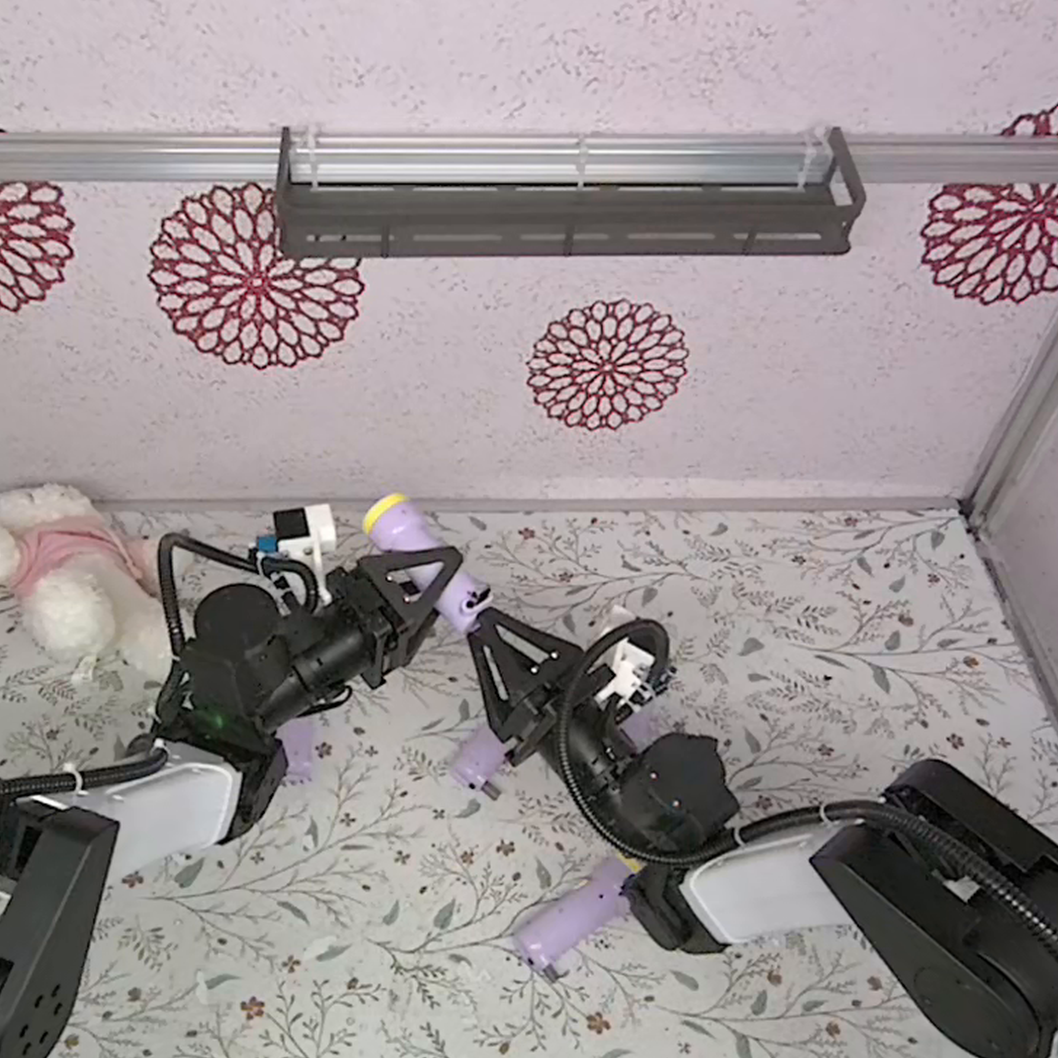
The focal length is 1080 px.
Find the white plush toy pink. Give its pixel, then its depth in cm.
(92, 588), 93.3 cm
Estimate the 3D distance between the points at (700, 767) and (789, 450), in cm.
64.0
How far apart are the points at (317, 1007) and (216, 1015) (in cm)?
8.2
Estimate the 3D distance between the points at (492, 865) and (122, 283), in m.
0.657
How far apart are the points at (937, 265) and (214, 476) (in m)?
0.789
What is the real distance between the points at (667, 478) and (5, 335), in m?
0.737
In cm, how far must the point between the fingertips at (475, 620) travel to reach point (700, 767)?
20.8
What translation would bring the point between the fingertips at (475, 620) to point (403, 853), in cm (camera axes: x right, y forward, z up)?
-5.7, 13.9, -20.9
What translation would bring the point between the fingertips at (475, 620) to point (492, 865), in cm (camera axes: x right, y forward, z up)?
2.2, 13.7, -21.8
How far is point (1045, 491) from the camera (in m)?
1.192
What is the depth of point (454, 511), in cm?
124.0
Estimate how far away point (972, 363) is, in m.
1.137
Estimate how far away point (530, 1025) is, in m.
0.871
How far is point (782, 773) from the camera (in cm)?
102.3
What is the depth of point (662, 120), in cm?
94.0
